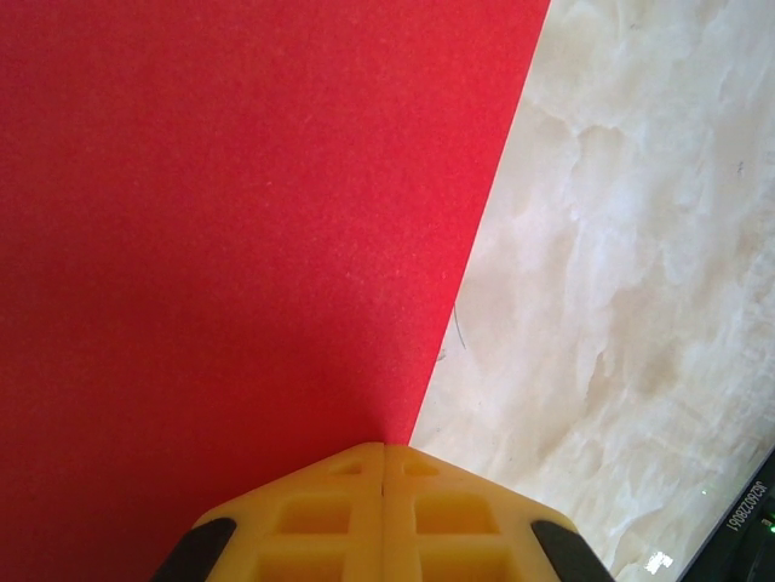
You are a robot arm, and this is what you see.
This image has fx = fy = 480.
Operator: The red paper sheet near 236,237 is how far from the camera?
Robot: About 6.7 centimetres.
